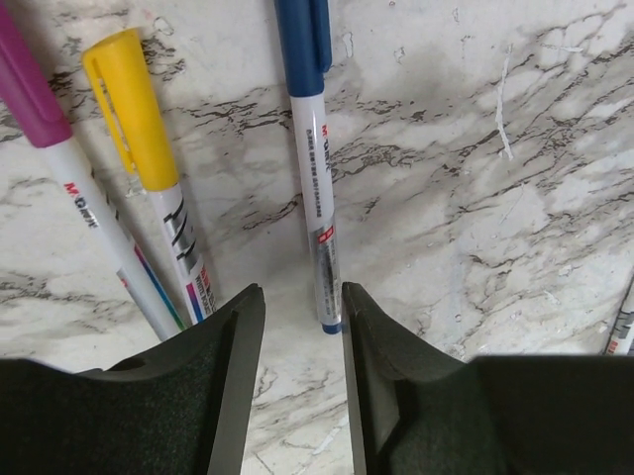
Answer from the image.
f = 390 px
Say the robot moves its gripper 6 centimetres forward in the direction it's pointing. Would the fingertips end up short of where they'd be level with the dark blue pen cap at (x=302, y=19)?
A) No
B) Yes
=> A)
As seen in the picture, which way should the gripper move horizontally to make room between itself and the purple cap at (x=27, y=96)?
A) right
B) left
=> A)
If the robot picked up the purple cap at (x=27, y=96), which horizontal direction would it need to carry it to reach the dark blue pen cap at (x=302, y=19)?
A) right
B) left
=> A)
